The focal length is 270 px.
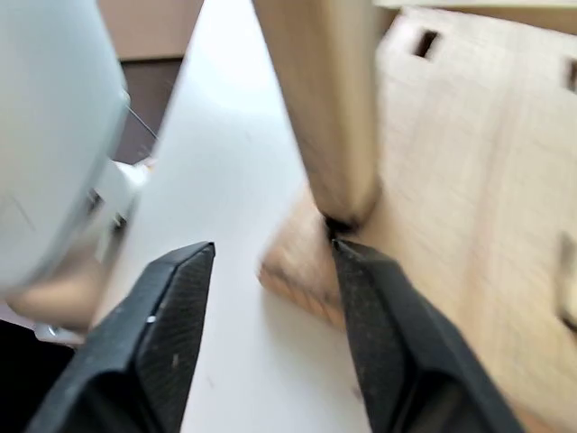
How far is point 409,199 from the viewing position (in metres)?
0.119

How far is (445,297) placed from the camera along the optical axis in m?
0.099

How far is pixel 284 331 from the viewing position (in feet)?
0.393

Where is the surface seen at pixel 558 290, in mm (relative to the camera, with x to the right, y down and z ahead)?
(96, 20, 93)

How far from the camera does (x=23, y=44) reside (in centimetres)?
9.3

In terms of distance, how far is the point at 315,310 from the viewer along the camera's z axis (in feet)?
0.385

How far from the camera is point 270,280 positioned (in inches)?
4.86

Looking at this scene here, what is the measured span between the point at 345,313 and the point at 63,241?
0.121m

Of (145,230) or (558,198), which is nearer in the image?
(558,198)

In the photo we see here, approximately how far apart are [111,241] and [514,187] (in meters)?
0.203

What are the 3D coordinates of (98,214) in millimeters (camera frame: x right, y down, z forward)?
(-101, -10, 152)

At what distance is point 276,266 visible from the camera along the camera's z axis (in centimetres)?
11.8

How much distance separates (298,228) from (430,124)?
8.5 cm

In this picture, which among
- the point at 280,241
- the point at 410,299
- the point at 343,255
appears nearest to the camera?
the point at 410,299

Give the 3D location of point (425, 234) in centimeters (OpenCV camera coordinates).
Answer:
(5.8, 0.1, 11.1)

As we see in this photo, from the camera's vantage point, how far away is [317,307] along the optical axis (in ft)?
0.376

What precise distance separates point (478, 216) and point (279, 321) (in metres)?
0.093

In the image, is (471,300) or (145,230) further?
(145,230)

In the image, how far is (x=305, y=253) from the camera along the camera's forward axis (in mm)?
117

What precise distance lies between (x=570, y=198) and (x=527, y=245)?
0.030m

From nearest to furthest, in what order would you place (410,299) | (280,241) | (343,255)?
(410,299)
(343,255)
(280,241)

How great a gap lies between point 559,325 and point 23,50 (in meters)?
0.206
